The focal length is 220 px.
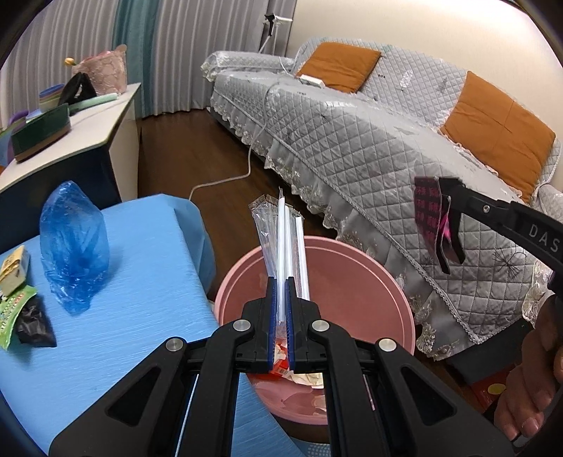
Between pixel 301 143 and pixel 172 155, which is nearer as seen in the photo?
pixel 301 143

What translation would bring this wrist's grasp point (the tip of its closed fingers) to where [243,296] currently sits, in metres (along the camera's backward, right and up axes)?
(-0.149, -0.052, -0.056)

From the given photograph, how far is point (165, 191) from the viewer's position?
2.593 feet

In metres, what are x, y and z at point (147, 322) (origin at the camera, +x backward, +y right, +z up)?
(-0.152, -0.119, -0.082)

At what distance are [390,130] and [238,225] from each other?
0.54 meters

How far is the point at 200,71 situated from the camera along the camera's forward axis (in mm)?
1492

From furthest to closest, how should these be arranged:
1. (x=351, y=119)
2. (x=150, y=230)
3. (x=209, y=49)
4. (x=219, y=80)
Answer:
(x=209, y=49) → (x=219, y=80) → (x=351, y=119) → (x=150, y=230)

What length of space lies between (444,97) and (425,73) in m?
0.18

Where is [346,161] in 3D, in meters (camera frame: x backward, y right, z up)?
(-0.532, 0.170, 0.178)

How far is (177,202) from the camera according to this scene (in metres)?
0.31

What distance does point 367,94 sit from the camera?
39.81 inches

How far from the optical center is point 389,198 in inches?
17.86

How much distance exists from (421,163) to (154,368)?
48.8 centimetres

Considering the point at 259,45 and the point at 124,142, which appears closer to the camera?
the point at 124,142

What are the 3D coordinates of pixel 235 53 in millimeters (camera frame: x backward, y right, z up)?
(-1173, -339, 1292)

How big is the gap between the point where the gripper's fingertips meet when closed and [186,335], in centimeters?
9.9

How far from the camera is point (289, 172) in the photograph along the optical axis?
770mm

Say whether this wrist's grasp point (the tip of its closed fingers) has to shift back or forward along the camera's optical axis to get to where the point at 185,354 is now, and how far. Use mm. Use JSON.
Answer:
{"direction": "back", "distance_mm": 74}

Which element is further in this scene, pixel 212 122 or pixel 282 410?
pixel 212 122

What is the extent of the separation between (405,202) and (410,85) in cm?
88.9

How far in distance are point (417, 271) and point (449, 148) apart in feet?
1.30

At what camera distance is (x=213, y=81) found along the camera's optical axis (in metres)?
1.21

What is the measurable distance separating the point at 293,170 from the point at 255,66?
118.2cm

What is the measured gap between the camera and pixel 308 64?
113.5 cm

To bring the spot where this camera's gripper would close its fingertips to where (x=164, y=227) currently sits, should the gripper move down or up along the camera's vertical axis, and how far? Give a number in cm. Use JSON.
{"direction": "up", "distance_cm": 3.7}

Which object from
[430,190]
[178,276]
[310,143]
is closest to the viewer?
[430,190]

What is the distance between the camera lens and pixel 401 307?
9.84 inches
